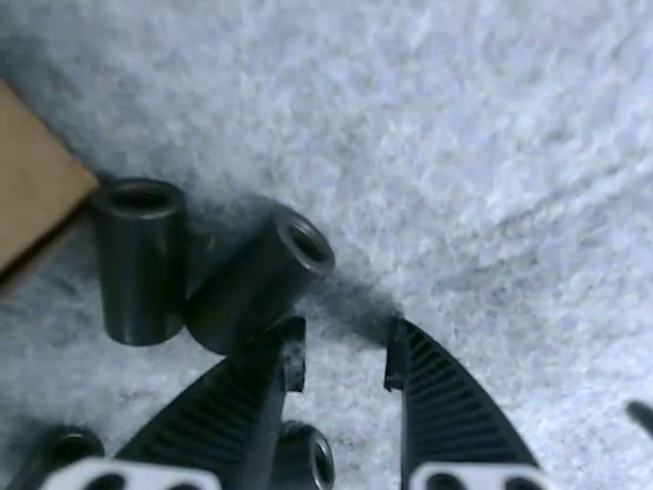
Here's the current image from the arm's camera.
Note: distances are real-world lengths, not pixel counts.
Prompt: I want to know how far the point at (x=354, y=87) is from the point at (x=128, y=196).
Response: 5.2 cm

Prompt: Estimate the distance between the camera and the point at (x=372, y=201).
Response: 10.5 cm

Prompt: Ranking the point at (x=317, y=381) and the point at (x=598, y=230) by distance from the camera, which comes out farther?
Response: The point at (x=317, y=381)

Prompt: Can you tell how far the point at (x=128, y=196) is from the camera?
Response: 9.7 cm

